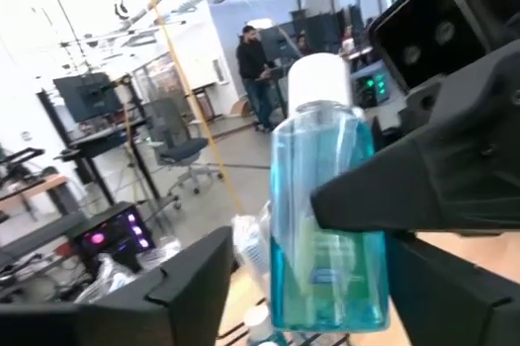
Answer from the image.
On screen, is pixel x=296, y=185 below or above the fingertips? above
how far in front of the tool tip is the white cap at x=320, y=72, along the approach 1.9 cm
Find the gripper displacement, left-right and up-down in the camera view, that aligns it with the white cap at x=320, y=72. right 0.6 cm and up 5.3 cm
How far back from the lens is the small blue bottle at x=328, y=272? 8.7 cm
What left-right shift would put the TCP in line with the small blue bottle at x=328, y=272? right 0.5 cm
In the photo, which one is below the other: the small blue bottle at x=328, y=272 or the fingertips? the small blue bottle at x=328, y=272
